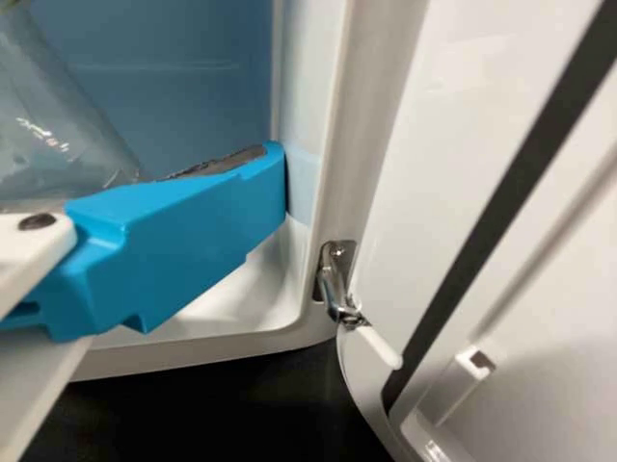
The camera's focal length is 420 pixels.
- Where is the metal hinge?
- Between the white frame and the open door
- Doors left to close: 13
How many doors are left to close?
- There are 13 doors left to close.
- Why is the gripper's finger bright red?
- The gripper's finger is bright blue, not red.
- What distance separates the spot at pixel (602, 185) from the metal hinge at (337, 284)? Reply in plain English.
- Around 3.4 inches.
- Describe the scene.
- A blue and white gripper reaches into a white compartment with a bluish back wall. A white door with a dark strip stands open on the right, attached by a metal hinge. Something clear and shiny is at the left, and the area below is dark.
